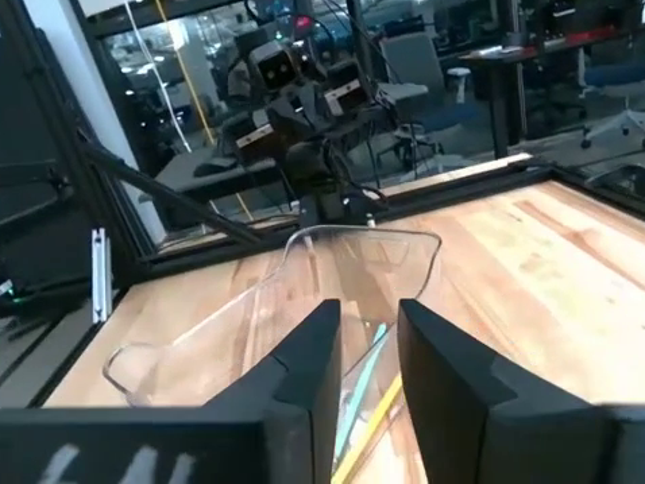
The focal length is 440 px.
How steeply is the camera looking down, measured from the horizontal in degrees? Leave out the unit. 23
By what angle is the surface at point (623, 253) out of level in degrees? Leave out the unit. 0
